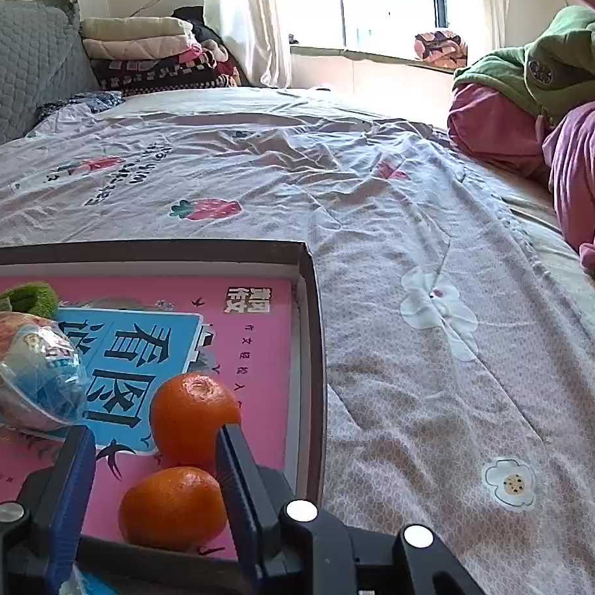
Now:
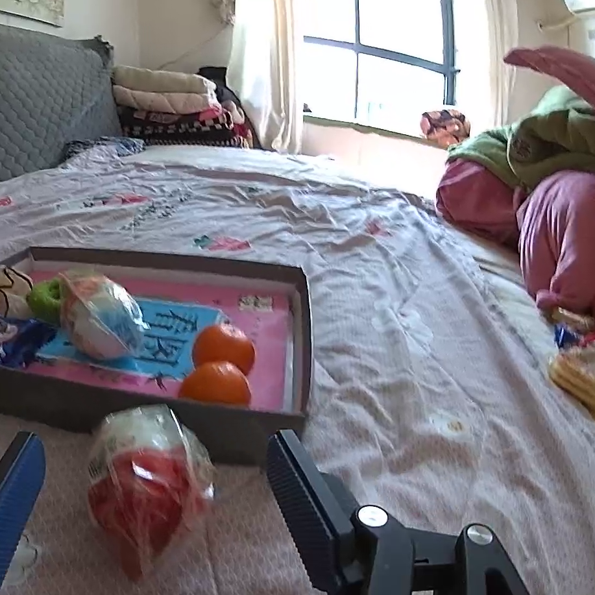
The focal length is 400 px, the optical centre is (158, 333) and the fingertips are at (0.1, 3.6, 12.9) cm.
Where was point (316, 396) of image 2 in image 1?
[330, 462]
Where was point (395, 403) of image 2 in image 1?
[439, 456]
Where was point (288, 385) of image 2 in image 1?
[292, 446]
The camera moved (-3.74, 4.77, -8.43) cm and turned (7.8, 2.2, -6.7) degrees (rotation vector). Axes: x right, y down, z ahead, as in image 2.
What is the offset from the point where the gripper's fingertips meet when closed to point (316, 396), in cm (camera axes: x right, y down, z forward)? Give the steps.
In image 1: (330, 462)
Lens distortion: large, but it has little effect on this depth
Without the rotation = (330, 462) rotated by (-7.8, -2.2, 6.7) degrees = (302, 542)
Parallax in y = 542 - 396 = 146 px
Pixels from centre = 542 - 333 = 209 px
Depth = (focal length * move down - pixels from centre * move ahead) / parallax = (400 * 4.77 - 209 * (-8.43)) / 146 = (1908 - (-1761.87)) / 146 = 3669.87 / 146 = 25.1 cm
Right of the camera ≈ 10.6 cm
Down from the camera ≈ 4.3 cm
From the fingertips = (right, down, depth) - fingertips = (10.6, 4.3, 25.1) - (0.1, 3.6, 12.9) = (10.5, 0.7, 12.2) cm
Between the fingers? no
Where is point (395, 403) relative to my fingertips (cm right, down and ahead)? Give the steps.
In image 1: (439, 456)
Lens distortion: too large to triangulate
Estimated depth ≈ 23.1 cm
Right of the camera ≈ 15.9 cm
Down from the camera ≈ 4.7 cm
From the fingertips = (right, down, depth) - fingertips = (15.9, 4.7, 23.1) - (0.1, 3.6, 12.9) = (15.8, 1.1, 10.2) cm
Between the fingers? no
